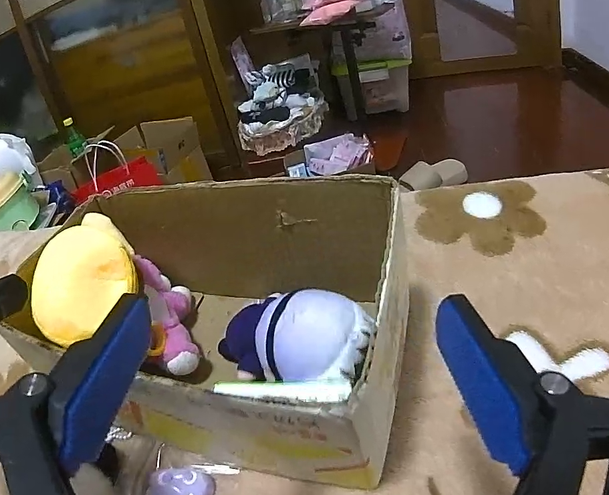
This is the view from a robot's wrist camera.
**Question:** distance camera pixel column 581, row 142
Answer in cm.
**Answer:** roughly 117.5 centimetres

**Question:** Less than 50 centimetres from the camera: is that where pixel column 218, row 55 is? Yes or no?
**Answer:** no

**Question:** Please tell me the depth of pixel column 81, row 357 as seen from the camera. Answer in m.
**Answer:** roughly 0.082 metres

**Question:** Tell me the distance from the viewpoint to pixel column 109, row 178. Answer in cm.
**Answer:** roughly 94.1 centimetres

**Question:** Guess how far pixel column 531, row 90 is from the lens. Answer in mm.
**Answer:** roughly 1519 millimetres

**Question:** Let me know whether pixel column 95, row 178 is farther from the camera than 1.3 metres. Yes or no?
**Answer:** no

